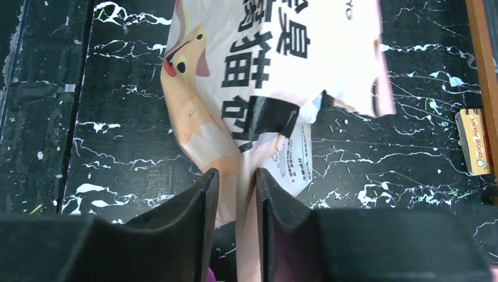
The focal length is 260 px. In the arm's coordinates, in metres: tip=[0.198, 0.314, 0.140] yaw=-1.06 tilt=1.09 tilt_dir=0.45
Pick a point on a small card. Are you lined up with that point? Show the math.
Small card: pixel (474, 141)
Going straight down, the gripper lands at: (236, 173)
Error right in the picture: about 0.291 m
Error up in the picture: about 0.050 m
Picture right, in the arm's axes = (cos(yaw), sin(yaw)) = (cos(-1.06), sin(-1.06)) = (0.489, -0.872)
Picture up, in the arm's axes = (-sin(yaw), cos(yaw)) = (0.872, 0.489)
Move = error right * picture right + error up * picture up = 0.291 * (0.489, -0.872) + 0.050 * (0.872, 0.489) = (0.186, -0.229) m
Target = tip + move = (0.198, 0.314) + (0.186, -0.229) = (0.384, 0.085) m
Distance to move = sqrt(0.186^2 + (-0.229)^2) = 0.295 m
Lined up (within 0.02 m)? 0.295 >= 0.02, so no
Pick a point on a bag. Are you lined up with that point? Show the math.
Bag: pixel (252, 65)
Going straight down, the gripper lands at: (236, 173)
Error right in the picture: about 0.004 m
Error up in the picture: about 0.047 m
Picture right, in the arm's axes = (cos(yaw), sin(yaw)) = (cos(-1.06), sin(-1.06)) = (0.489, -0.872)
Picture up, in the arm's axes = (-sin(yaw), cos(yaw)) = (0.872, 0.489)
Move = error right * picture right + error up * picture up = 0.004 * (0.489, -0.872) + 0.047 * (0.872, 0.489) = (0.043, 0.019) m
Target = tip + move = (0.198, 0.314) + (0.043, 0.019) = (0.241, 0.333) m
Distance to move = sqrt(0.043^2 + 0.019^2) = 0.047 m
Lined up (within 0.02 m)? 0.047 >= 0.02, so no
